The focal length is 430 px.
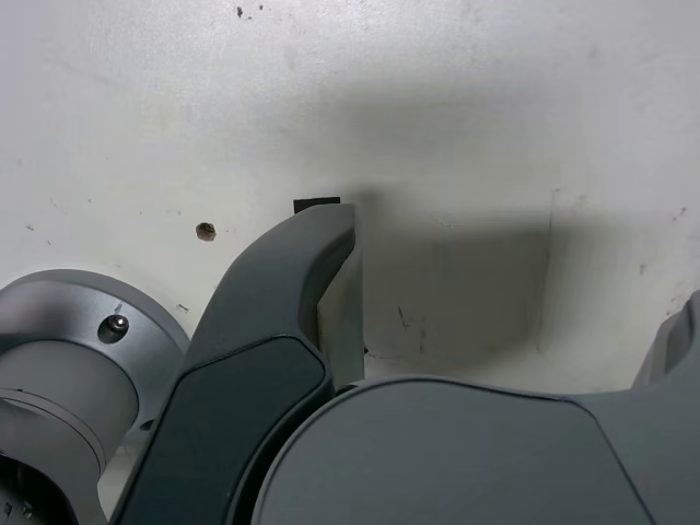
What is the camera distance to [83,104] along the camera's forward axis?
161mm

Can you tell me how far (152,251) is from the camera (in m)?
0.190

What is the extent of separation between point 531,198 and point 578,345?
88mm

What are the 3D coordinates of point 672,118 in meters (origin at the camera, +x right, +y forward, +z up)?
(0.127, 0.165, 0.056)

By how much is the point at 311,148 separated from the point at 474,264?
0.089 metres

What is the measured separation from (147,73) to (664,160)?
20.6 centimetres

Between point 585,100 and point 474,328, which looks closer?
point 585,100

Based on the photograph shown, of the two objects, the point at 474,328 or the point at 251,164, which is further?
the point at 474,328

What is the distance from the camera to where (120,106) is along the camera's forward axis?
0.530 feet

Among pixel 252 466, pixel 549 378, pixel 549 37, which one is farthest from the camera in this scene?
pixel 549 378

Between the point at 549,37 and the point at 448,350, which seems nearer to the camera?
the point at 549,37

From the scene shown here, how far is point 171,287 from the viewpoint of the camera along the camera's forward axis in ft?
0.651

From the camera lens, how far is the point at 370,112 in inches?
6.43

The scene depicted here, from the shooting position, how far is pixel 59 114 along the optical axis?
0.535 feet

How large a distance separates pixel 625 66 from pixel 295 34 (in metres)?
0.121

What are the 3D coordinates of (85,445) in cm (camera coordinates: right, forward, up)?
(-10.6, 17.1, -7.4)

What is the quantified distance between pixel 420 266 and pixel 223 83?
11.1cm

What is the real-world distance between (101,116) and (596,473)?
0.187 m

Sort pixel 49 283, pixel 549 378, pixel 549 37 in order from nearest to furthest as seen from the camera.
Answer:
pixel 549 37, pixel 49 283, pixel 549 378

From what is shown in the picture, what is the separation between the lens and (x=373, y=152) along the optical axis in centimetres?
17.1

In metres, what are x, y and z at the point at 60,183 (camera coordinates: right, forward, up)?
(-0.119, 0.176, 0.033)

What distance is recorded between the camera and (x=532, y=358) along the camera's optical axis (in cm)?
22.0

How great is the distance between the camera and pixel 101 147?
6.65 inches
